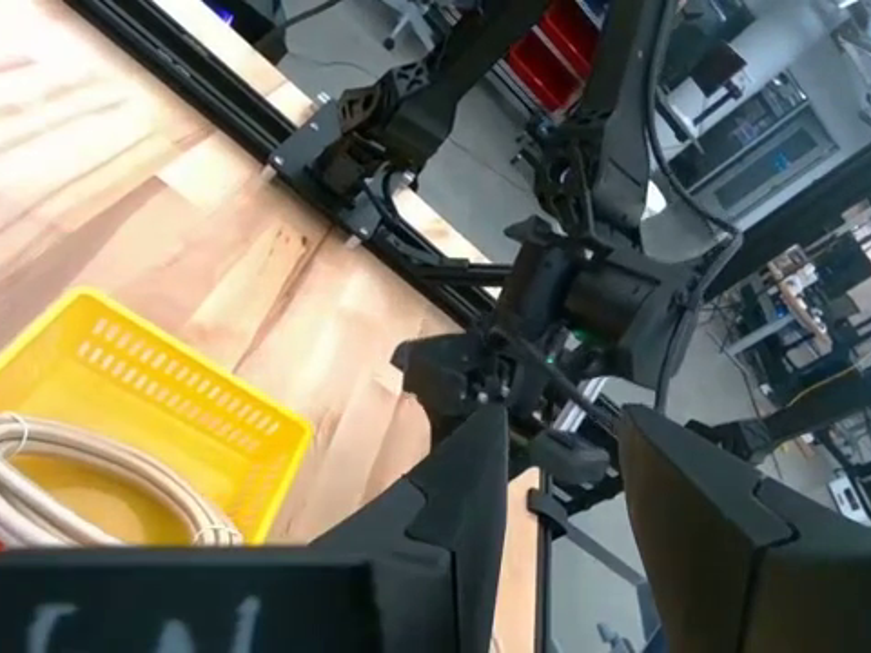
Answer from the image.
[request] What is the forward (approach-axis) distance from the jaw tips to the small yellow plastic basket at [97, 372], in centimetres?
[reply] Roughly 22.3 cm.
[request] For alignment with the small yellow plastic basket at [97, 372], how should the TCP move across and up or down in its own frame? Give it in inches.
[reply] It's 10.3 in left and 3.4 in down in the gripper's frame.
